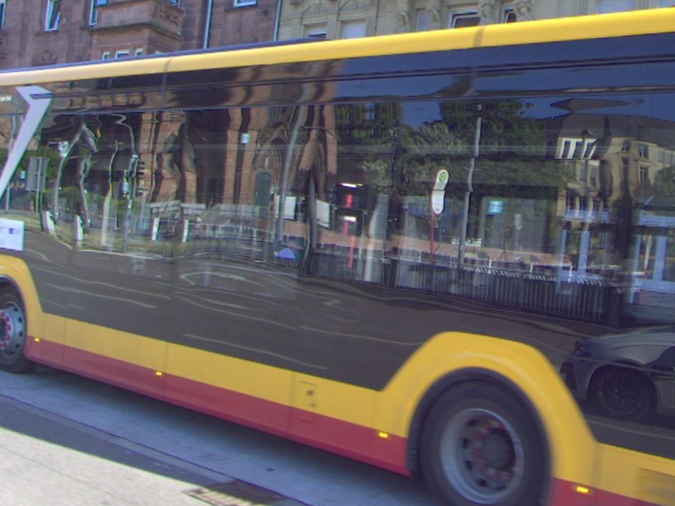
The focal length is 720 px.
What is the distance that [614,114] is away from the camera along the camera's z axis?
4.04 m

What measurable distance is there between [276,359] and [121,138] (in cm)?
290

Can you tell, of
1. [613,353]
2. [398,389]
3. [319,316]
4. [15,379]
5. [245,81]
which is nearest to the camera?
[613,353]

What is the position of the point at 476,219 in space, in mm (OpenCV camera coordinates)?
(1454, -334, 7418)

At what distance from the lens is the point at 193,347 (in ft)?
20.7

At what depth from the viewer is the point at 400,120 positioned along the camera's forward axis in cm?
507

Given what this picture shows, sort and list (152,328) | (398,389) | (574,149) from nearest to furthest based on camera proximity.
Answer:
(574,149), (398,389), (152,328)

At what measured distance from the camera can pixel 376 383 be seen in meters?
5.06

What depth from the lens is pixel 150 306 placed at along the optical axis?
6730 mm

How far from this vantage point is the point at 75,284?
760cm

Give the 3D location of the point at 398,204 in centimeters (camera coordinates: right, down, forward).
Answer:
(43, -32, 502)

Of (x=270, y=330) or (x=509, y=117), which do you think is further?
(x=270, y=330)

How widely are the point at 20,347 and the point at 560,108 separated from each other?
21.2 ft

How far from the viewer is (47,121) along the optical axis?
7835 mm

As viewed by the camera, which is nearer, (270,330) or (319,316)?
(319,316)

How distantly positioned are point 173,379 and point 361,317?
216 centimetres

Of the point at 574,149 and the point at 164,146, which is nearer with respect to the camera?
the point at 574,149

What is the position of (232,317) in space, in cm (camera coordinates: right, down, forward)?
(-82, 51, 605)

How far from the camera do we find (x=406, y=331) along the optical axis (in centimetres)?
488

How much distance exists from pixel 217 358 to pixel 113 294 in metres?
1.50

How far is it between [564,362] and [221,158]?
4525mm

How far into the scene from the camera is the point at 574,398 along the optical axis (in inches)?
162

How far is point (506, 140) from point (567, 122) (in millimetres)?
503
